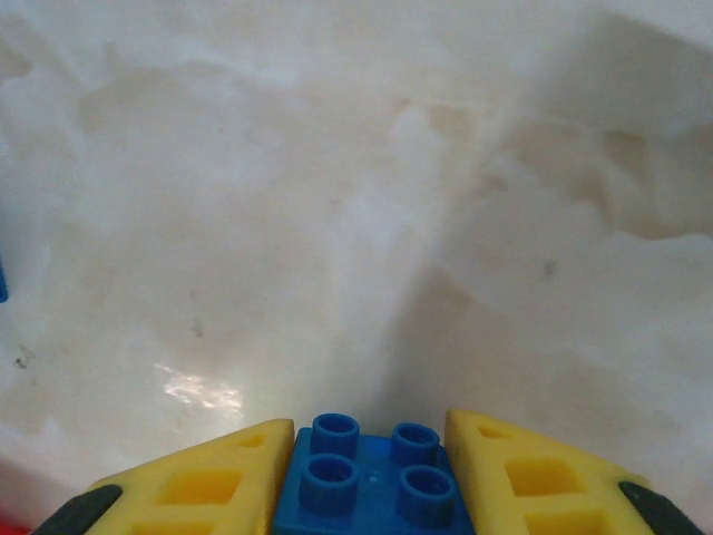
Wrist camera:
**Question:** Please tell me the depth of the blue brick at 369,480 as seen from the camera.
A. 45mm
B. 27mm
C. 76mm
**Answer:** C

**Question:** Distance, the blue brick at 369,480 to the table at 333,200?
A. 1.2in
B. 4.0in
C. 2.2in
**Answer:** C

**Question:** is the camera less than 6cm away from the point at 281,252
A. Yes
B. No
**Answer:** B

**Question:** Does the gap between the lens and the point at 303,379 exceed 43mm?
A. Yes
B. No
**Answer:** A

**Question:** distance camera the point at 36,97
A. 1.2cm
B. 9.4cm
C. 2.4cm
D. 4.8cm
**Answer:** B

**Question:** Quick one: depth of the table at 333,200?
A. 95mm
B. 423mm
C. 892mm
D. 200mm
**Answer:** A

